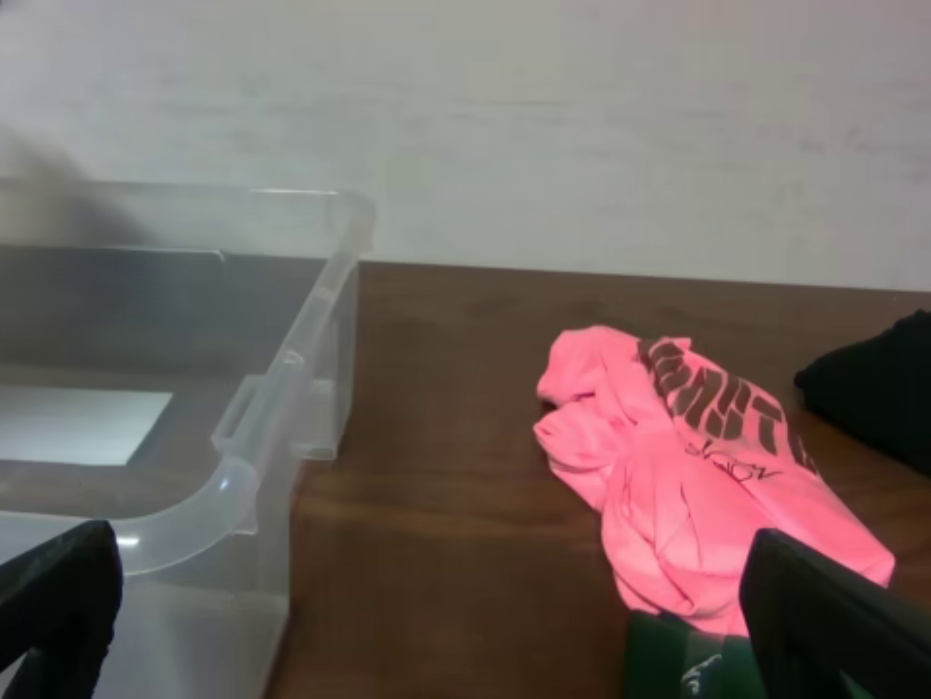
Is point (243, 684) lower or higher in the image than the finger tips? Point (243, 684) is lower in the image.
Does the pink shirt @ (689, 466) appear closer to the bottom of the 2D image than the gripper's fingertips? Nope.
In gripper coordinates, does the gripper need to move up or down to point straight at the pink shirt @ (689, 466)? The gripper should go down.
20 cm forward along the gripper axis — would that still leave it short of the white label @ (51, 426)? yep
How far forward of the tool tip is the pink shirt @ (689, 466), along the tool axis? Around 184 mm to go.
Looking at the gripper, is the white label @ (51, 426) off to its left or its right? The white label @ (51, 426)? left.
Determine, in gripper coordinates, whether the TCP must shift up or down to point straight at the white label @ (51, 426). It's down.
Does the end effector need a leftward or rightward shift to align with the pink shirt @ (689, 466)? Easy: right.
